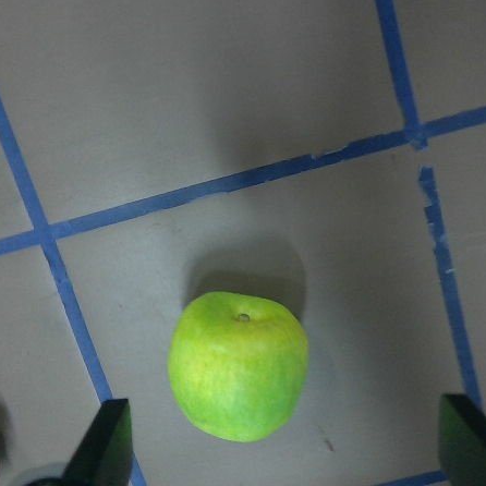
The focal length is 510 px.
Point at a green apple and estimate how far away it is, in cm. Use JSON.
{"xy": [238, 350], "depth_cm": 25.9}
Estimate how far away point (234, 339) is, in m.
0.26
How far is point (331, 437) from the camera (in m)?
0.35
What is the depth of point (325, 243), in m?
0.32
